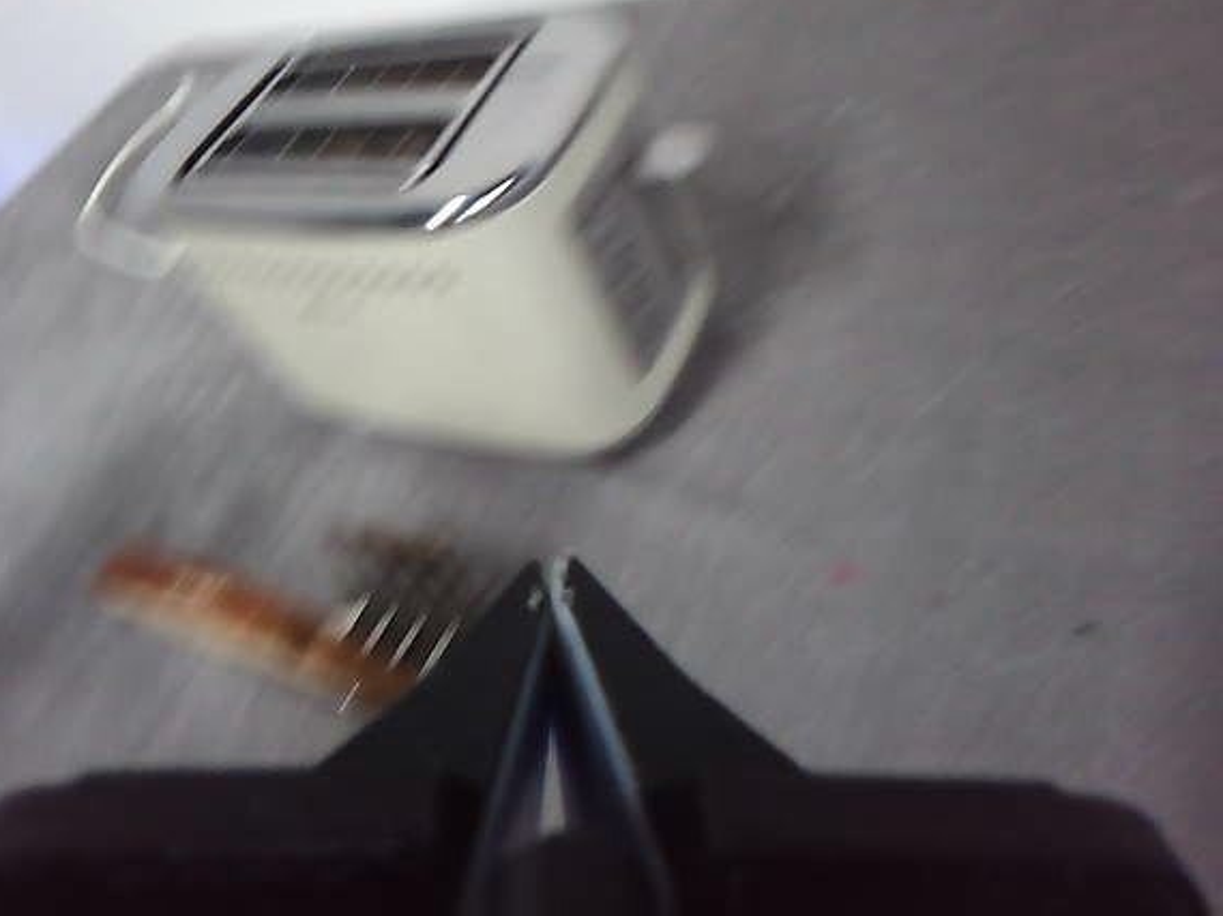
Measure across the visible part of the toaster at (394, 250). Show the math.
Physical size ≈ 20.6 cm
Opposite edges: (388, 34), (400, 432)
Apparent size = √((400 - 388)² + (432 - 34)²) = 398 px
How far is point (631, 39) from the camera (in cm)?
76.7
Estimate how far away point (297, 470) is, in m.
0.573
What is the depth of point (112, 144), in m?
0.996
